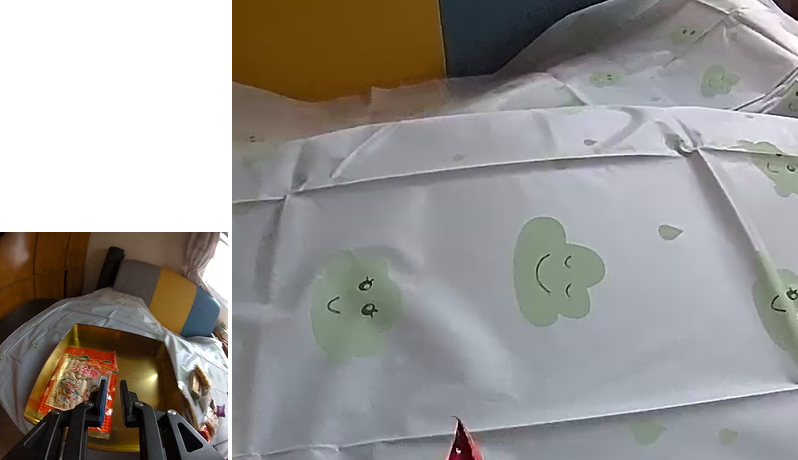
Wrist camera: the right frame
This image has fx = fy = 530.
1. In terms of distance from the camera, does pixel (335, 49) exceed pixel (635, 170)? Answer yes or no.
Yes.
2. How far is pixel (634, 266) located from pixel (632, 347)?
4.9 centimeters.
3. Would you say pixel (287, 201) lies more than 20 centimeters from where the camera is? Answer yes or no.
Yes.
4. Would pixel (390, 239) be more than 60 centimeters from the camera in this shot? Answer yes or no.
No.
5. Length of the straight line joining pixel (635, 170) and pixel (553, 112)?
8.3 centimeters.
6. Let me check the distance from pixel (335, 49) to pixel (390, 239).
63.8 centimeters.
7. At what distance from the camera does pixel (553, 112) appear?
37.0 centimeters.
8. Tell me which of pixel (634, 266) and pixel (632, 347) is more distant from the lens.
Pixel (634, 266).
